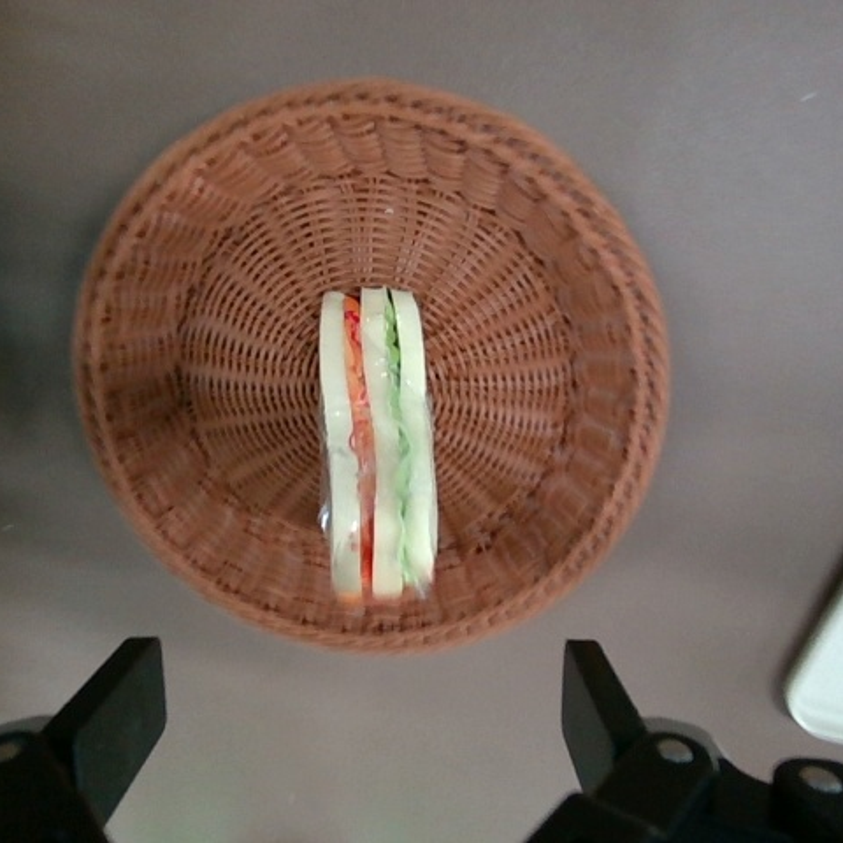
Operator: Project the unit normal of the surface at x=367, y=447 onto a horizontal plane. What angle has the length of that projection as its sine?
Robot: 42 deg
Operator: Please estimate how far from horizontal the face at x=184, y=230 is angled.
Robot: 61 deg
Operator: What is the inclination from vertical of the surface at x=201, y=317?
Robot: 79 deg
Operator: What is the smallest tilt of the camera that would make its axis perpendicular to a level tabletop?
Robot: 20 deg
